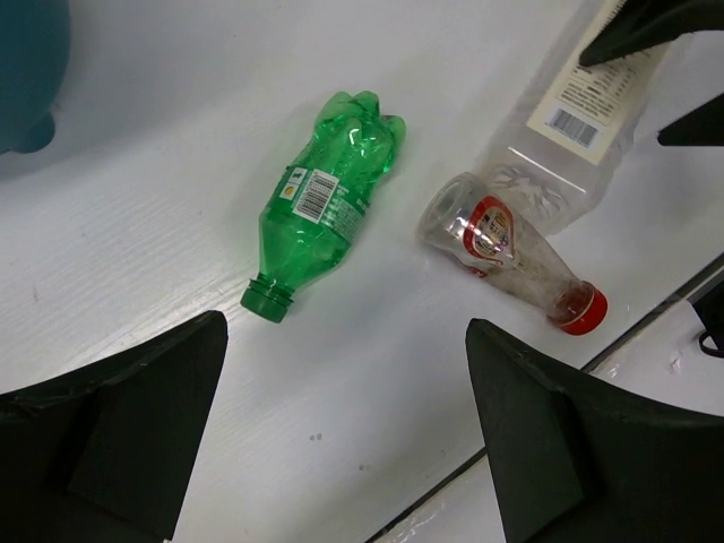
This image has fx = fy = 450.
Let me know the depth of the red-cap bottle at pixel x=509, y=249. (Unit: inches) Roughly is fine.
=> The depth is 11 inches.
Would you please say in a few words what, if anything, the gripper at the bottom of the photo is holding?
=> Nothing at all
Who is nearer to the camera, the green bottle at pixel x=328, y=204 or point x=93, y=408?
=> Point x=93, y=408 sits closer.
What distance separates point x=229, y=213 from the camera? (Unit: inches) Roughly is fine.
=> Somewhere near 13 inches.
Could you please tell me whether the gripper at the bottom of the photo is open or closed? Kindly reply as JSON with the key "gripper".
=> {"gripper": "open"}
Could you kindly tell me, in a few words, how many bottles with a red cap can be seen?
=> Just one
